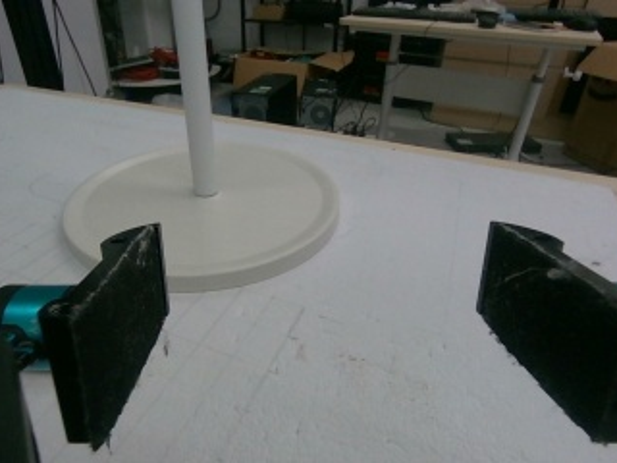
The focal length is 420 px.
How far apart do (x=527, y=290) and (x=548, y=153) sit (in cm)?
256.1

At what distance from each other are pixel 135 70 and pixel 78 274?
2.96m

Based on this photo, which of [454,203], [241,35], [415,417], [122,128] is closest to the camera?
[415,417]

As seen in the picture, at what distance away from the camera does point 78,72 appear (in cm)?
203.7

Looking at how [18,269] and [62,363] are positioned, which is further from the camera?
[18,269]

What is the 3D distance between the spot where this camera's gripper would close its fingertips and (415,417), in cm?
11.4

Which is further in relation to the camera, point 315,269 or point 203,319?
point 315,269

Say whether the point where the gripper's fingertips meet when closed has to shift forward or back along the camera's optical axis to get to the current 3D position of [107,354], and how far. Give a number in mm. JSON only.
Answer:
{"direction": "back", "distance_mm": 42}

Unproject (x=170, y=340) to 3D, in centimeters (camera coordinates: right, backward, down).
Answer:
(-7.2, -21.3, 5.6)

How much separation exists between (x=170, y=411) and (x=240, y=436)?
3.3cm

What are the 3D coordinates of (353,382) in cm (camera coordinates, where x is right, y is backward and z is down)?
(2.1, -19.8, 7.1)

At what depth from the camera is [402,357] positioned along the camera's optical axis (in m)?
0.21

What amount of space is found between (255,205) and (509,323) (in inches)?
9.28

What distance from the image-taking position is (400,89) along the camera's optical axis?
79.13 inches

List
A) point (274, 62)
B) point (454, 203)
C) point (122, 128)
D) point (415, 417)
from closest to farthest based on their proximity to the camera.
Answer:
point (415, 417)
point (454, 203)
point (122, 128)
point (274, 62)

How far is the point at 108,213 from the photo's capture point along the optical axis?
0.29 metres

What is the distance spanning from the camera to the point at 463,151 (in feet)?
7.42

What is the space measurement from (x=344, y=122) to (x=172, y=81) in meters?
1.25

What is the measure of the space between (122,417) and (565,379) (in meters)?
0.17

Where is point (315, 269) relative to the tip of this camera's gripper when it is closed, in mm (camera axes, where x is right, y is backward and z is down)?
(3, -156, 18)

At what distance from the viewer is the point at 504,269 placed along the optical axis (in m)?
0.10

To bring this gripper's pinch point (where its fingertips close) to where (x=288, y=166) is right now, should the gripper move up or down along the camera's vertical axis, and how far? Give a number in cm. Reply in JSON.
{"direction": "up", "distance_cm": 6.3}

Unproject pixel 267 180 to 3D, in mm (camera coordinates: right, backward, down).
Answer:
(-35, -347, -42)

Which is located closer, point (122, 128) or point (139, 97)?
point (122, 128)

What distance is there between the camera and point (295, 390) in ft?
0.63

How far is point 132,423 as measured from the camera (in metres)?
0.17

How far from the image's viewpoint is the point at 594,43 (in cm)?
129.0
